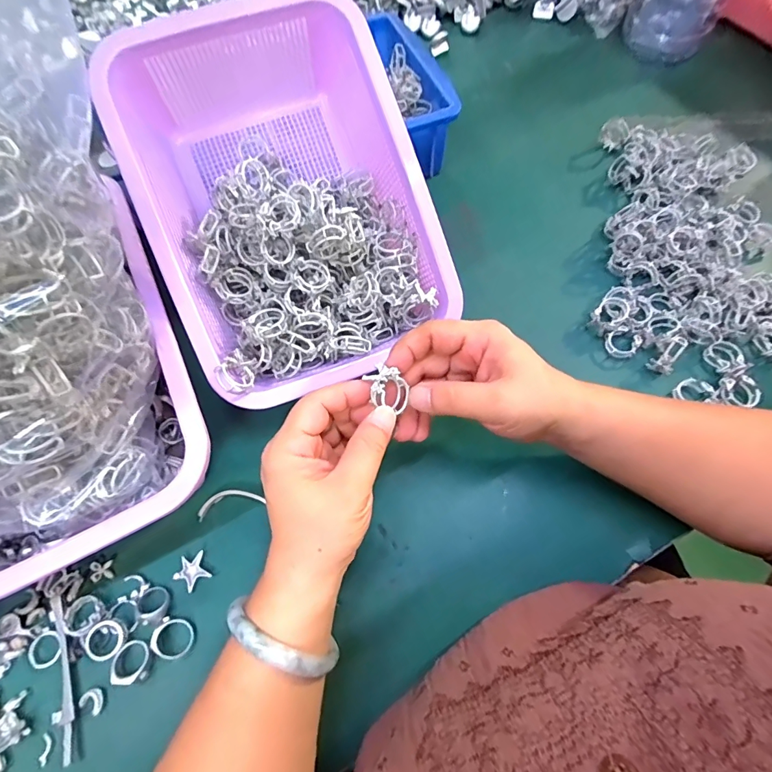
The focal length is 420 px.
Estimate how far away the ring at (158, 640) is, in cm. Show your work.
Edge pixels: (150, 639), (195, 639)
True size: about 3.0 cm
Apparent size = 195 - 150 = 45 px
Distance from the camera = focal length * true size / apparent size = 420 * 3.0 / 45 = 28.0 cm
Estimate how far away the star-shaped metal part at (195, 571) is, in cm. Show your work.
Edge pixels: (173, 580), (204, 568)
True size: about 2.3 cm
Apparent size = sqrt((204 - 173)^2 + (580 - 568)^2) = 33 px
Distance from the camera = focal length * true size / apparent size = 420 * 2.3 / 33 = 29.3 cm
